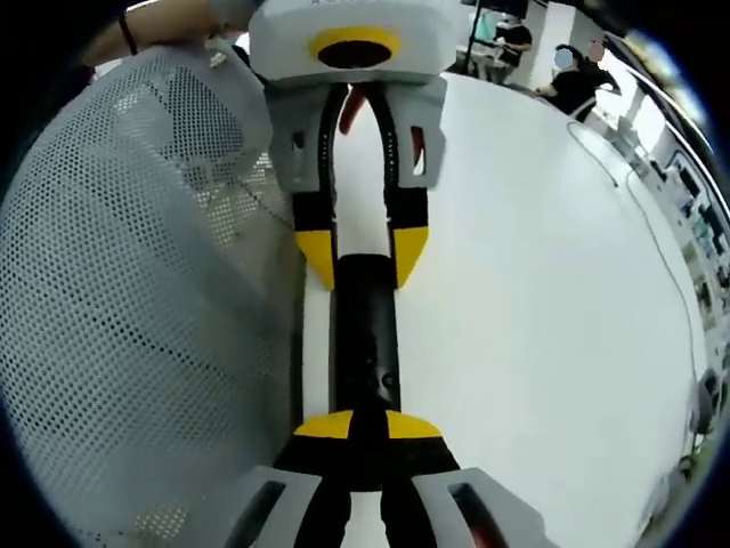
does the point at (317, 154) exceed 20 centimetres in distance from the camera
No
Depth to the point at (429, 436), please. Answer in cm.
7.5 centimetres
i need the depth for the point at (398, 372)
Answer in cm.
13.7 centimetres
